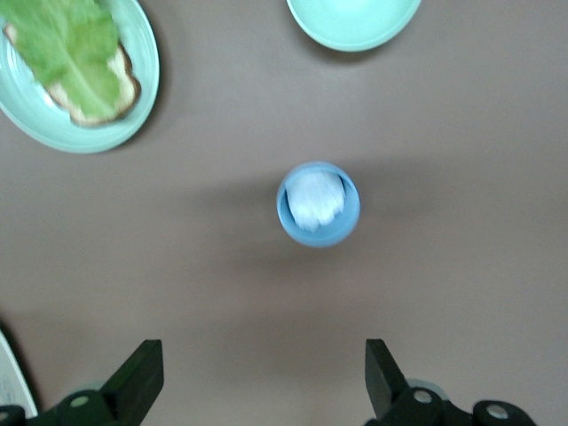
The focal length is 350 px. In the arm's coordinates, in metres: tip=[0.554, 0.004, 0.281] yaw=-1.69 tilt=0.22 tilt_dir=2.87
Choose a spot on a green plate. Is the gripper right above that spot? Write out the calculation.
Green plate: at (28, 106)
Going straight down, the gripper lands at: (284, 209)
Error right in the image: about -0.301 m
Error up in the image: about 0.118 m
Image right, in the arm's axes = (cos(yaw), sin(yaw)) = (cos(-1.69), sin(-1.69)) = (-0.119, -0.993)
Image up, in the arm's axes = (-sin(yaw), cos(yaw)) = (0.993, -0.119)
Move = error right * image right + error up * image up = -0.301 * (-0.119, -0.993) + 0.118 * (0.993, -0.119) = (0.153, 0.285) m
Target = tip + move = (0.554, 0.004) + (0.153, 0.285) = (0.707, 0.289) m
Length of the move = sqrt(0.153^2 + 0.285^2) = 0.323 m
Lined up (within 0.02 m)? 0.323 >= 0.02, so no
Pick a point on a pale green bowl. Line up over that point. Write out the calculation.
Pale green bowl: at (346, 26)
Going straight down, the gripper lands at: (284, 209)
Error right in the image: about 0.069 m
Error up in the image: about 0.191 m
Image right, in the arm's axes = (cos(yaw), sin(yaw)) = (cos(-1.69), sin(-1.69)) = (-0.119, -0.993)
Image up, in the arm's axes = (-sin(yaw), cos(yaw)) = (0.993, -0.119)
Move = error right * image right + error up * image up = 0.069 * (-0.119, -0.993) + 0.191 * (0.993, -0.119) = (0.181, -0.091) m
Target = tip + move = (0.554, 0.004) + (0.181, -0.091) = (0.735, -0.087) m
Length of the move = sqrt(0.181^2 + (-0.091)^2) = 0.203 m
Lined up before moving (within 0.02 m)? 0.203 >= 0.02, so no
